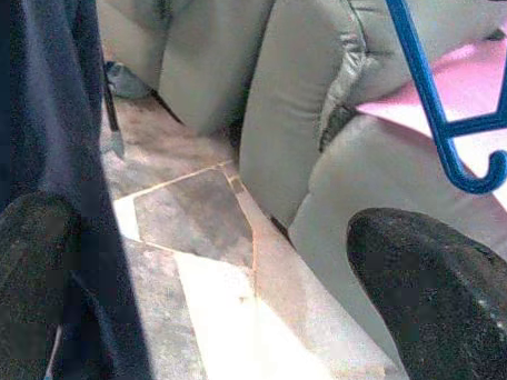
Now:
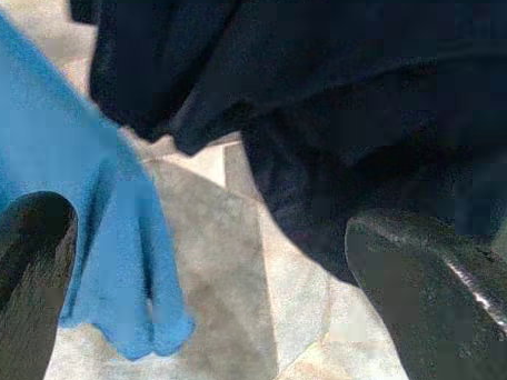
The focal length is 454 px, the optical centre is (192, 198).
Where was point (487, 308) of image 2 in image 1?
on the gripper
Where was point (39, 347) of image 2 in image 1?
on the gripper
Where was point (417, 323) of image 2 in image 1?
on the gripper
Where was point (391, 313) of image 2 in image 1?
on the gripper
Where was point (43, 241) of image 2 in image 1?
on the gripper
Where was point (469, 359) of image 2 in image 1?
on the gripper
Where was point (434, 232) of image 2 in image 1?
on the gripper
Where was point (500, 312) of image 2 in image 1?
on the gripper
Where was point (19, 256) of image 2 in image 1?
on the gripper
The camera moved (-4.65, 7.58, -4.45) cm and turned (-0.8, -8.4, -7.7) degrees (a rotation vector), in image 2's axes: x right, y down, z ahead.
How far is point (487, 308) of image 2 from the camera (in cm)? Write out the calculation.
In image 1: it moves with the camera, so can't triangulate
Depth ~ 6.3 cm
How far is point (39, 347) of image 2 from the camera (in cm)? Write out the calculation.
In image 1: it moves with the camera, so can't triangulate
Depth ~ 8.0 cm
